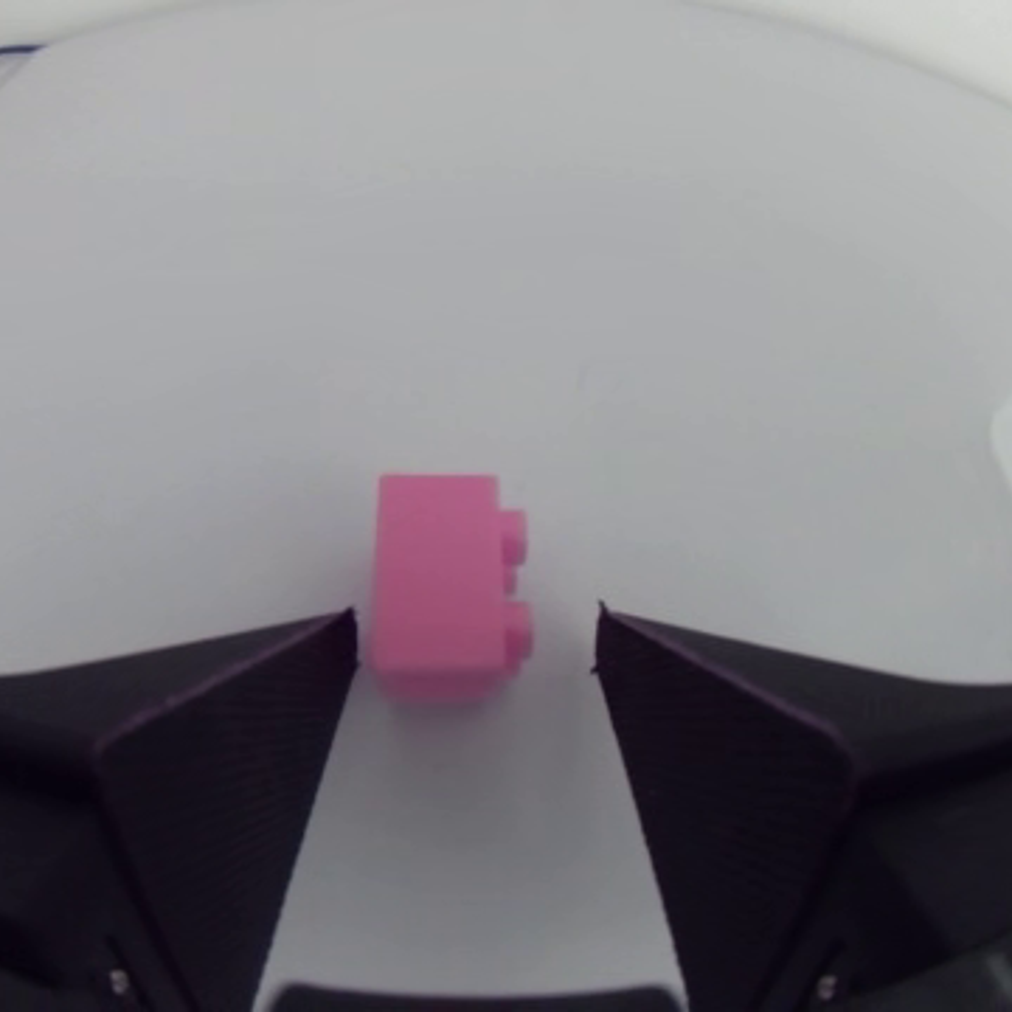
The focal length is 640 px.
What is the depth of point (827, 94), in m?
0.259
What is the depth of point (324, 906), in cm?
9.1
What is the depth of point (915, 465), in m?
0.142
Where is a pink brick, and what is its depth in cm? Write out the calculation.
Location: (451, 588)
Edges: (448, 476), (448, 701)
Span in pixels = 701 − 476 = 225 px
Actual span ≈ 3.5 cm
Depth = focal length × actual span ÷ span in pixels = 640 × 3.5 ÷ 225 = 10.0 cm
